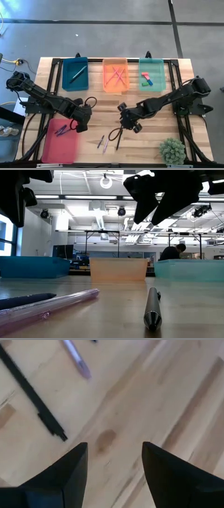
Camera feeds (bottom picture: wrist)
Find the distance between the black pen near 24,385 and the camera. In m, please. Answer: Approximately 0.192 metres.
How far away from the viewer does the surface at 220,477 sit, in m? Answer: Approximately 0.271 metres.
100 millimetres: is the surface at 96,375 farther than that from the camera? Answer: Yes.
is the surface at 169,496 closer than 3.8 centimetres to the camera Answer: No.
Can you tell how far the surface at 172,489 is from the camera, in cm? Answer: Approximately 7.3 centimetres.
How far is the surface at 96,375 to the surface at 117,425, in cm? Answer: Approximately 6.7 centimetres.
